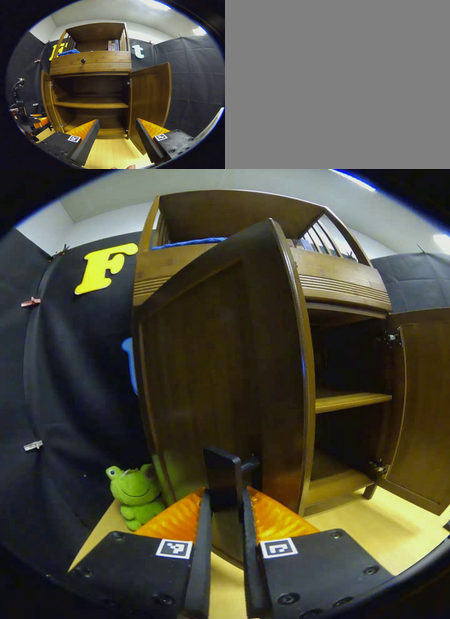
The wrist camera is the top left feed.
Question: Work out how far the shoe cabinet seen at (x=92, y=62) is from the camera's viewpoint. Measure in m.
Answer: approx. 0.422 m

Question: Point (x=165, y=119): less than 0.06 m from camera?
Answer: no

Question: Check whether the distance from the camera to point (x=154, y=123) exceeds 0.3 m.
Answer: no

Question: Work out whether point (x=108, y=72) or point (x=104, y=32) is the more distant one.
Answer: point (x=104, y=32)

